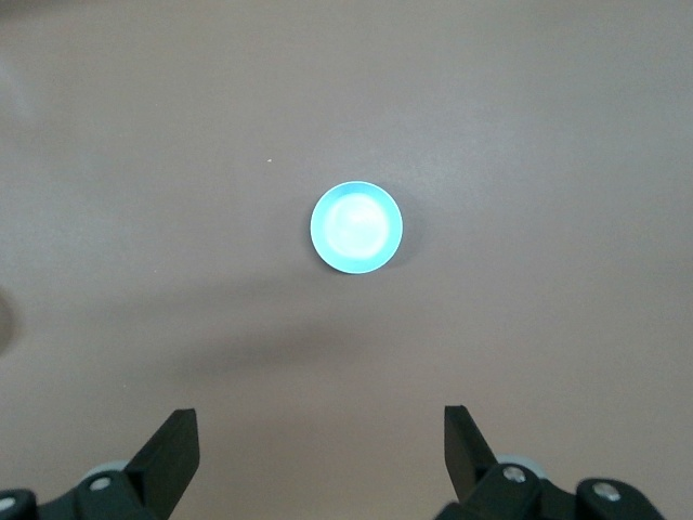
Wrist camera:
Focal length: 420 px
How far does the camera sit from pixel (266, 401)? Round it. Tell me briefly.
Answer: From the viewpoint of this photo, pixel (266, 401) is 62 cm away.
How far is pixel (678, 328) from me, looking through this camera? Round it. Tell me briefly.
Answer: Pixel (678, 328) sits 59 cm from the camera.
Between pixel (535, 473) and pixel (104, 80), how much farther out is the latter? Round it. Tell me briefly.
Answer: Seen from the camera, pixel (104, 80) lies further off than pixel (535, 473) by about 47 cm.
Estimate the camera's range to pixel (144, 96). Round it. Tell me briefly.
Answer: In camera coordinates, pixel (144, 96) has a depth of 58 cm.
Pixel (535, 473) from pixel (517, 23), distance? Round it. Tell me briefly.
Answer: The actual distance between pixel (535, 473) and pixel (517, 23) is close to 61 cm.
